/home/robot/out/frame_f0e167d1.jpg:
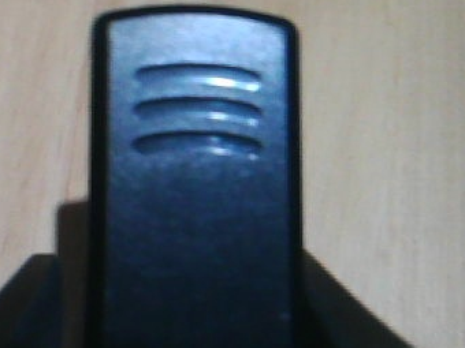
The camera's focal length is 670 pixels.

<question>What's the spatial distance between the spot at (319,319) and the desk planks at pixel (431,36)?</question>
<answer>164 millimetres</answer>
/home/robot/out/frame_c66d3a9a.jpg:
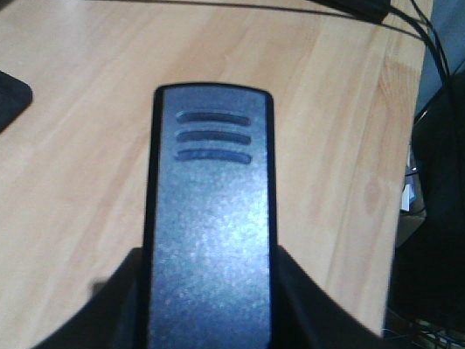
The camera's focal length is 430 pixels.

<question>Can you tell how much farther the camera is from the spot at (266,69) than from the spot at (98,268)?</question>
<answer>167 millimetres</answer>
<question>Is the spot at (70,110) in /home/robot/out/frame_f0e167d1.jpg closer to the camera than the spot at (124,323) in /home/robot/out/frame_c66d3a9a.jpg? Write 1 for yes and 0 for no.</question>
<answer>0</answer>
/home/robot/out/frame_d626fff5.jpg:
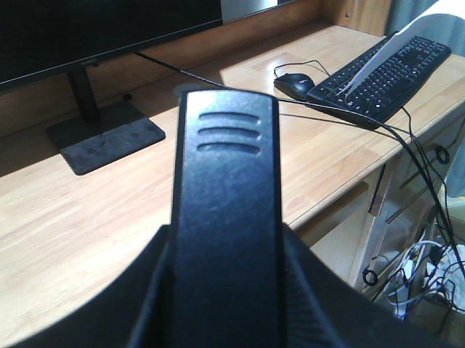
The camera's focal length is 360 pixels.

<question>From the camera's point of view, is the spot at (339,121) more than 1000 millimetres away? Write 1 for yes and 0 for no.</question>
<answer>0</answer>
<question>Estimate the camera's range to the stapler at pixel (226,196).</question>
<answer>102 millimetres</answer>
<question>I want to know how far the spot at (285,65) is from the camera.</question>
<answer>921 millimetres</answer>
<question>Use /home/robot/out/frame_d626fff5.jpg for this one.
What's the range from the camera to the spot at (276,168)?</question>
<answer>108 millimetres</answer>
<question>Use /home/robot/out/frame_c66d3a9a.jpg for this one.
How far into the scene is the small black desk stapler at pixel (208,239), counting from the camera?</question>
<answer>100 millimetres</answer>
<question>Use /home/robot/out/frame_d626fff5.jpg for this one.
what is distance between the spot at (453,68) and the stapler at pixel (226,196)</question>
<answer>972 millimetres</answer>
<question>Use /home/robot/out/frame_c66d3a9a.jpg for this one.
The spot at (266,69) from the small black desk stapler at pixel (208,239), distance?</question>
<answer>377 millimetres</answer>
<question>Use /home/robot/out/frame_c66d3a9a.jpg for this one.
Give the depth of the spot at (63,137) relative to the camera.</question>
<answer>344 millimetres</answer>
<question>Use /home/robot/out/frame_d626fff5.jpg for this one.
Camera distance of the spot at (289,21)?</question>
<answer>1092 millimetres</answer>
